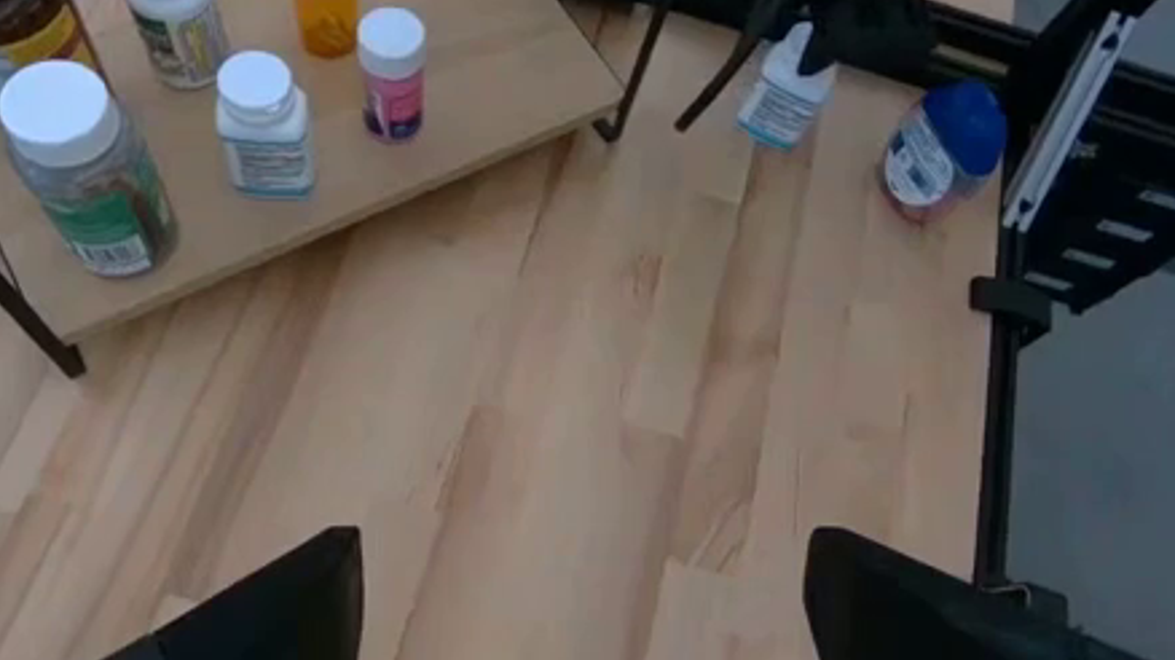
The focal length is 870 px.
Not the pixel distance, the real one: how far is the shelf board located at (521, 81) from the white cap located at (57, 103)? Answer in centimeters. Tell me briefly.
29.8cm
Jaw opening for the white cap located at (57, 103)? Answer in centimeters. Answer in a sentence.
I'd put it at 4.9cm.
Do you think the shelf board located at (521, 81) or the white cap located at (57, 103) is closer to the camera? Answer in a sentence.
The white cap is closest.
